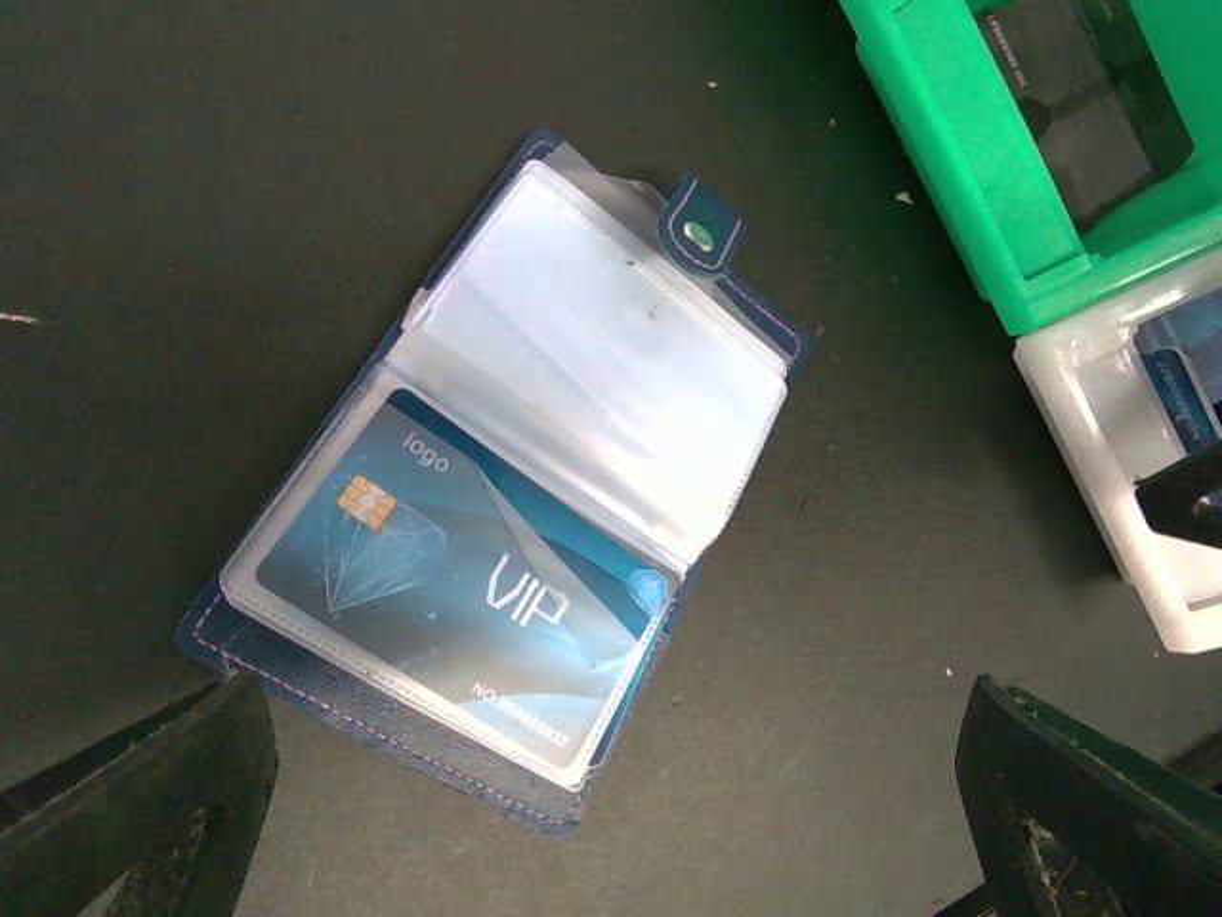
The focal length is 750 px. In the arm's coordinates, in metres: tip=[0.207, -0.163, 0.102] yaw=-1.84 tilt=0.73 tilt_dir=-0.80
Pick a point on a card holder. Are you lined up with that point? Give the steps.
Card holder: pixel (573, 383)
Where the gripper would land if lowered straight down: (468, 664)
Offset right in the image: about 0.025 m
Offset up in the image: about 0.069 m
Image right, in the arm's axes = (cos(yaw), sin(yaw)) = (cos(-1.84), sin(-1.84)) = (-0.266, -0.964)
Image up, in the arm's axes = (-sin(yaw), cos(yaw)) = (0.964, -0.266)
Move = offset right * image right + offset up * image up = 0.025 * (-0.266, -0.964) + 0.069 * (0.964, -0.266) = (0.060, -0.042) m
New position = tip + move = (0.207, -0.163) + (0.060, -0.042) = (0.267, -0.205) m
Length of the move = sqrt(0.060^2 + (-0.042)^2) = 0.073 m
Lined up (within 0.02 m)? 0.073 >= 0.02, so no
